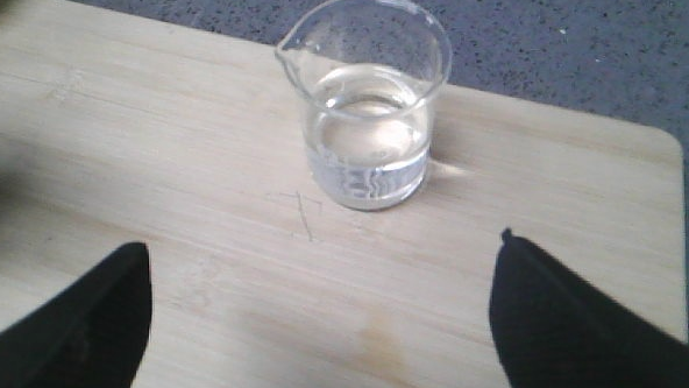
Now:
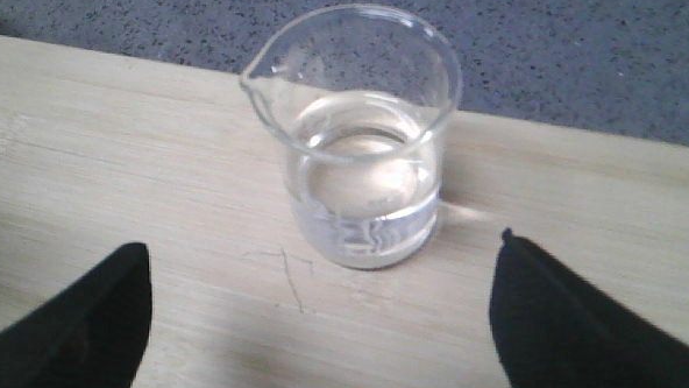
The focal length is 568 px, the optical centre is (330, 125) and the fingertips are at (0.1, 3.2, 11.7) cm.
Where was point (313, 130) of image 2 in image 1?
[330, 94]
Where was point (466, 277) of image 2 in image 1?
[446, 221]
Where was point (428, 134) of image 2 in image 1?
[421, 102]
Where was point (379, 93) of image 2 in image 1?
[386, 67]
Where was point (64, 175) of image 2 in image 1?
[116, 122]
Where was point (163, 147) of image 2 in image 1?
[200, 103]
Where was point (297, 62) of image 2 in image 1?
[318, 37]
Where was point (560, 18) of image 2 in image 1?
[550, 7]
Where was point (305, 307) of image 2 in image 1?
[314, 237]
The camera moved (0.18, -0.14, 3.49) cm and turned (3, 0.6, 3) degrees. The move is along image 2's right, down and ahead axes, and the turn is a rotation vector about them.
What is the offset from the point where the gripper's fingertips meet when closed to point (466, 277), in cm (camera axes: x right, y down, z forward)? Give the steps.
In image 1: (446, 221)
Lens distortion: small
With the camera's turn undone = (446, 221) rotated by (-3, -0.6, -3) degrees = (447, 246)
Parallax in y = 246 − 277 = -31 px
Pixels from centre = 246 − 125 = 121 px
Depth = (focal length × move down − pixels from centre × move ahead) ÷ parallax = (568 × (-0.14) − 121 × 3.49) ÷ (-31) = (-79.52 − 422.29) ÷ (-31) = -501.81 ÷ (-31) = 16.2 cm
Right of the camera = (x − centre x) × depth ÷ focal length = (466 − 330) × 16.2 ÷ 568 = 3.9 cm
Down from the camera = (y − centre y) × depth ÷ focal length = (277 − 125) × 16.2 ÷ 568 = 4.3 cm
Offset = (right, down, depth) − fingertips = (3.9, 4.3, 16.2) − (0.1, 3.2, 11.7) = (3.8, 1.1, 4.5) cm
Would closing now pinch that exact spot? no
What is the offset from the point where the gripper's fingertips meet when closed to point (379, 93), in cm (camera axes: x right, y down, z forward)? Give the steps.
In image 1: (386, 67)
Lens distortion: small
With the camera's turn undone = (386, 67) rotated by (-3, -0.6, -3) degrees = (377, 94)
Parallax in x = 377 − 379 = -2 px, too small to triangulate
Estimated depth ≈ 17.1 cm
Right of the camera = (x − centre x) × depth ÷ focal length = (379 − 330) × 17.1 ÷ 568 = 1.5 cm
Down from the camera = (y − centre y) × depth ÷ focal length = (93 − 125) × 17.1 ÷ 568 = -1.0 cm
Offset = (right, down, depth) − fingertips = (1.5, -1.0, 17.1) − (0.1, 3.2, 11.7) = (1.4, -4.2, 5.4) cm
Would closing now pinch that exact spot? no
